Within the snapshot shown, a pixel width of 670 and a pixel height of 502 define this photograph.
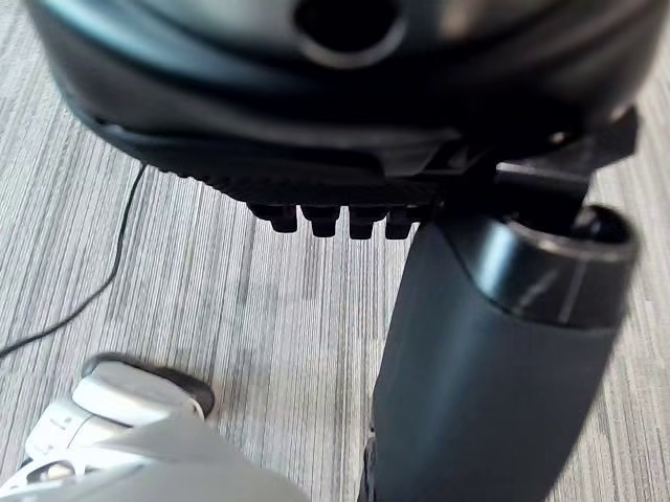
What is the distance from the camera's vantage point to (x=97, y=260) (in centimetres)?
50.3

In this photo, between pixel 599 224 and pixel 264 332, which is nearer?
pixel 599 224

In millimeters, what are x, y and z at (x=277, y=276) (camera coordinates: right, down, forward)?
(-129, 19, 581)

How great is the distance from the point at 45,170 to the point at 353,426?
26.41 inches

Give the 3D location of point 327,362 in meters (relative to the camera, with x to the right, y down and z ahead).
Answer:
(-0.036, 0.175, 0.569)

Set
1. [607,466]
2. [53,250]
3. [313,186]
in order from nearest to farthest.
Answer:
[313,186], [53,250], [607,466]

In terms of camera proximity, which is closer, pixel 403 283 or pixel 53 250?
pixel 403 283

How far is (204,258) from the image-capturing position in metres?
0.552

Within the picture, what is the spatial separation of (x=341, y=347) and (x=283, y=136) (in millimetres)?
565

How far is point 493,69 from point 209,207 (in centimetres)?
60.8

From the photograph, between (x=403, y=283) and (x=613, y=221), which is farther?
(x=403, y=283)

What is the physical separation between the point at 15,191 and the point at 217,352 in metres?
0.407

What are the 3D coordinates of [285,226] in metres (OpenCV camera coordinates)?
(-0.028, -0.018, 0.142)

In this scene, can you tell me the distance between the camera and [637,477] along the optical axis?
0.724 metres

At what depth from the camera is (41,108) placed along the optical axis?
526mm

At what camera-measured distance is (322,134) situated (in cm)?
4.3

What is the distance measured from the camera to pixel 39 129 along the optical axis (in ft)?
1.699

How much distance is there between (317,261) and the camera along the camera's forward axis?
60.9 cm

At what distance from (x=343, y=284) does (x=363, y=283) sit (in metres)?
0.042

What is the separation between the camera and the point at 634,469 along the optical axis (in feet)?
2.388

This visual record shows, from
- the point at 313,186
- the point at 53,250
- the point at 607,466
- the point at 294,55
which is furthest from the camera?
the point at 607,466

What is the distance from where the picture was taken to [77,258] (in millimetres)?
495
